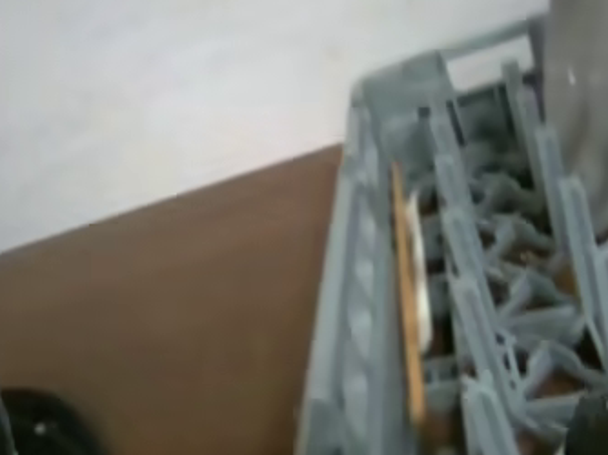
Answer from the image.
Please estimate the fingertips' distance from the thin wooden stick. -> 253 millimetres.
